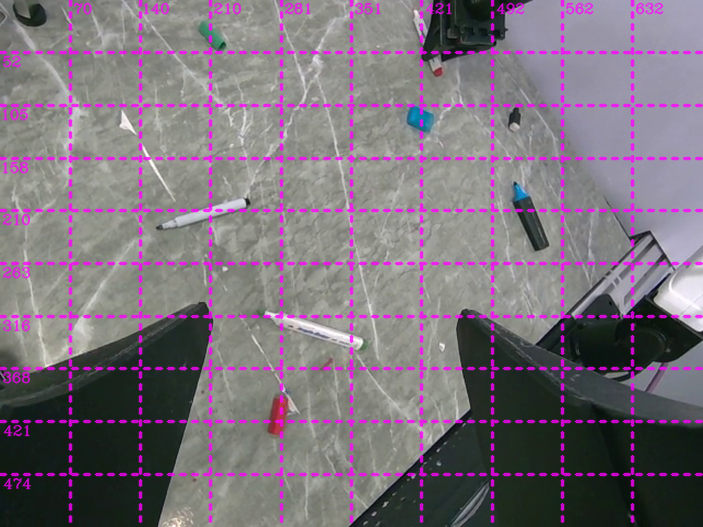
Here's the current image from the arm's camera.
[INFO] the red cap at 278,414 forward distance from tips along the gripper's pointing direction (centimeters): 5
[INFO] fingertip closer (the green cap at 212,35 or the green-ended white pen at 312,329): green-ended white pen
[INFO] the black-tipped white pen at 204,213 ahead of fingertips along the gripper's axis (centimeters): 21
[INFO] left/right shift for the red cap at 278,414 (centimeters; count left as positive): 6
